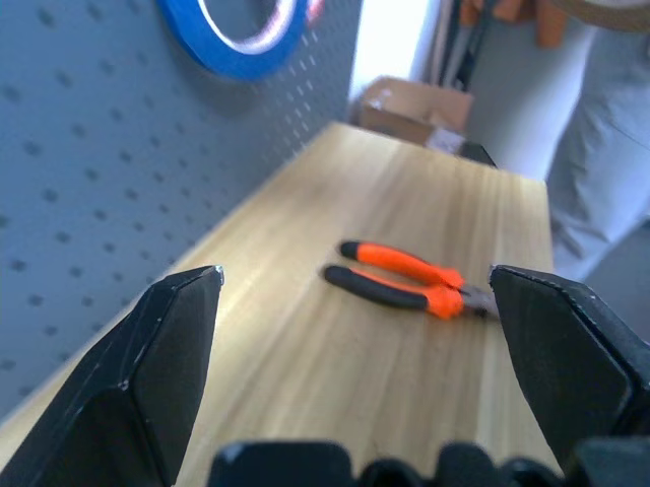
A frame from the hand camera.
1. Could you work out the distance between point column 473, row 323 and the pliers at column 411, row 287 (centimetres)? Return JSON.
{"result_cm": 5.5}
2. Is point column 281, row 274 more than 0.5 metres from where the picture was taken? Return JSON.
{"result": false}
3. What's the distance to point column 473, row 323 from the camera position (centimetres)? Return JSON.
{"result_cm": 30.6}
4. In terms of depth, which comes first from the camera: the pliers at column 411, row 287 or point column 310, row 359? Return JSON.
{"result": "point column 310, row 359"}
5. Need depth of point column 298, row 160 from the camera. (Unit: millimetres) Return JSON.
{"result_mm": 453}
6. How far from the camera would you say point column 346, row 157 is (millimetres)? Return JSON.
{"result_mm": 478}
